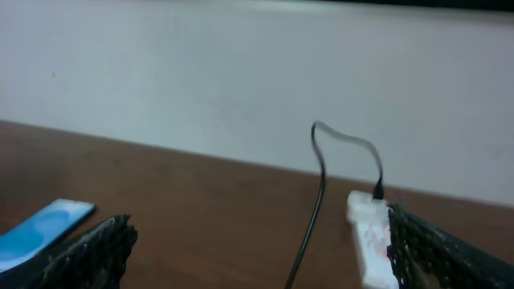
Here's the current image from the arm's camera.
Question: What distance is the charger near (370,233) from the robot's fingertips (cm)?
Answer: 37.2 centimeters

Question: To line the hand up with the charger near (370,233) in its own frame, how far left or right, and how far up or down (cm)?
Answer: Right 17.9 centimeters; down 22.3 centimeters

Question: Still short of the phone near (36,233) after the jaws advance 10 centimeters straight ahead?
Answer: Yes

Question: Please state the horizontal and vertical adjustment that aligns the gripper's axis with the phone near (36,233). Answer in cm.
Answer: Left 31.3 centimeters; down 19.9 centimeters

